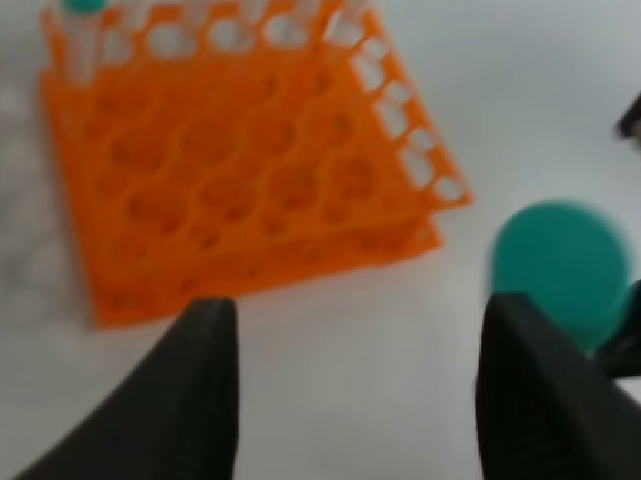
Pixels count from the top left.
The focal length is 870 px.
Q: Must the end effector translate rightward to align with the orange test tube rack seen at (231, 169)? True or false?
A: False.
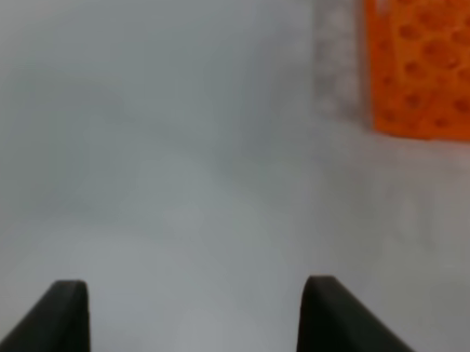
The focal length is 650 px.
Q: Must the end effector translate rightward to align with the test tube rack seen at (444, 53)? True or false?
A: True.
